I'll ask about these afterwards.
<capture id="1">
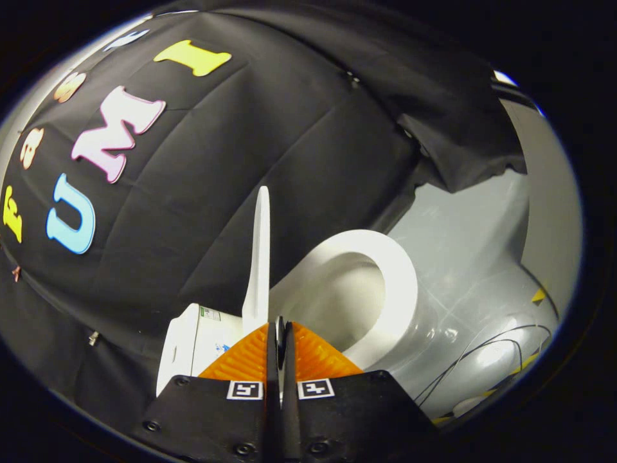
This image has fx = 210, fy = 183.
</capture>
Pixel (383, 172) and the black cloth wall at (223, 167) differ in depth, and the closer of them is the black cloth wall at (223, 167).
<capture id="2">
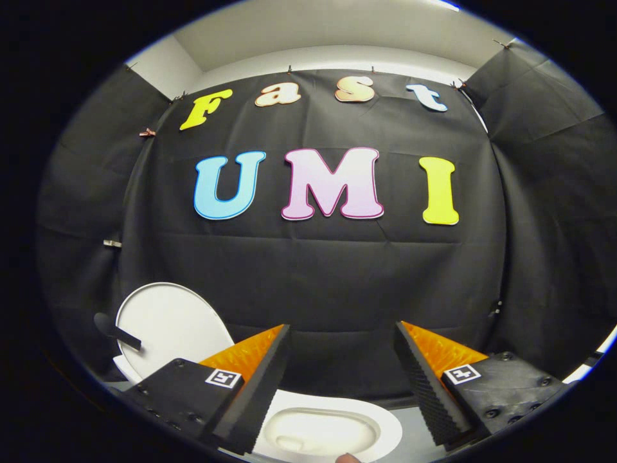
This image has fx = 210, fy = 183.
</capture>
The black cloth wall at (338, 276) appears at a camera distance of 26.7 inches.
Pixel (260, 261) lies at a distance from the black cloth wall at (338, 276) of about 10.8 inches.
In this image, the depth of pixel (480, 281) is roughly 23.6 inches.
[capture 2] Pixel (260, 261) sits 28.2 inches from the camera.
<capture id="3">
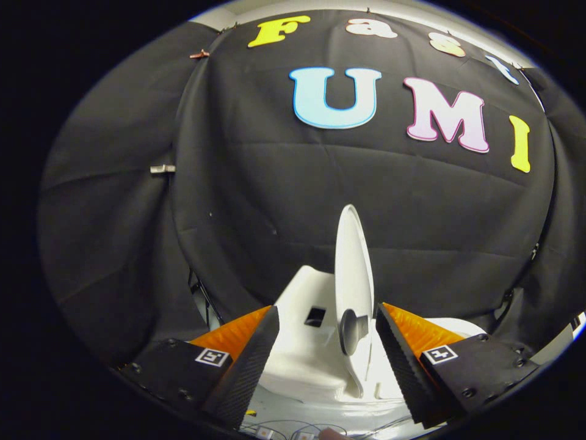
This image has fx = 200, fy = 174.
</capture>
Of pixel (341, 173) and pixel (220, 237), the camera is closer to pixel (341, 173).
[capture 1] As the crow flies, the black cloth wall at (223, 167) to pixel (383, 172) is 24.4 inches.
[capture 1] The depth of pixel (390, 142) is 30.3 inches.
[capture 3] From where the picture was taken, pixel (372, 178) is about 24.0 inches away.
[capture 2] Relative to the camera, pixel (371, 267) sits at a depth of 26.3 inches.
